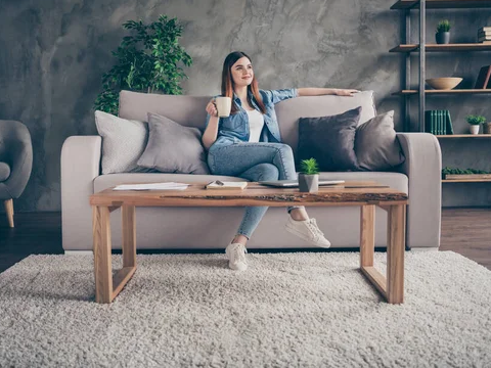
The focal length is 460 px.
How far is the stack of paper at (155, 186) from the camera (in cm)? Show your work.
Opposite edges: (114, 186), (188, 185)
True size ≈ 28.4 cm
Apparent size = √((188 - 114)² + (186 - 185)²) = 74 px
Depth = focal length · true size / apparent size = 460 · 28.4 / 74 = 176.5 cm
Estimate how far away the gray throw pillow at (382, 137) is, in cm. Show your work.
Opposite edges: (384, 112), (384, 171)
True size ≈ 32.0 cm
Apparent size = 171 - 112 = 59 px
Depth = focal length · true size / apparent size = 460 · 32.0 / 59 = 249.5 cm
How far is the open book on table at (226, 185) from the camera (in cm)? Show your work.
Opposite edges: (207, 184), (247, 185)
True size ≈ 15.0 cm
Apparent size = √((247 - 207)² + (185 - 184)²) = 40 px
Depth = focal length · true size / apparent size = 460 · 15.0 / 40 = 172.5 cm
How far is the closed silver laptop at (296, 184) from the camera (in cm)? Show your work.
Opposite edges: (259, 183), (344, 183)
True size ≈ 32.6 cm
Apparent size = 344 - 259 = 85 px
Depth = focal length · true size / apparent size = 460 · 32.6 / 85 = 176.4 cm
